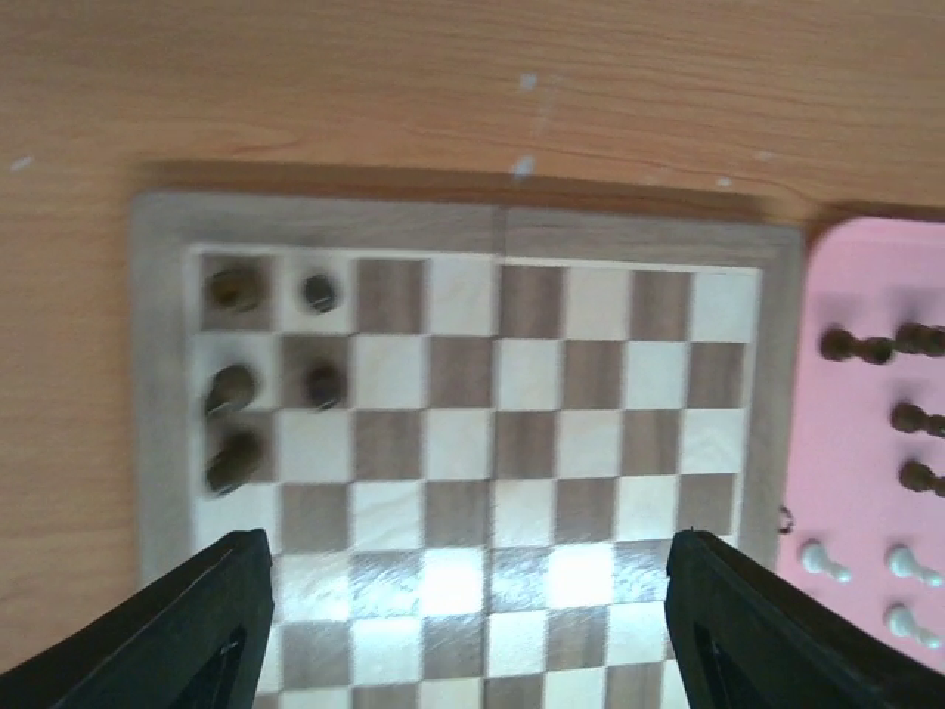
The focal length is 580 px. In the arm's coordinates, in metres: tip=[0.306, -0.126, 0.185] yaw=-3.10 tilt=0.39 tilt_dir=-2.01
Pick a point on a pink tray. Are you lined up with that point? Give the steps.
Pink tray: pixel (877, 269)
Where the gripper would land: (405, 408)
Error right in the picture ≈ 0.245 m
Error up in the picture ≈ 0.061 m
Picture right, in the arm's axes = (cos(yaw), sin(yaw)) = (cos(-3.10), sin(-3.10)) = (-0.999, -0.042)
Picture up, in the arm's axes = (-sin(yaw), cos(yaw)) = (0.042, -0.999)
Move = error right × picture right + error up × picture up = 0.245 × (-0.999, -0.042) + 0.061 × (0.042, -0.999) = (-0.242, -0.071) m
Goal = tip + move = (0.306, -0.126) + (-0.242, -0.071) = (0.064, -0.197) m
Length of the move = √((-0.242)² + (-0.071)²) = 0.252 m
Lined up (within 0.02 m)? 0.252 ≥ 0.02, so no
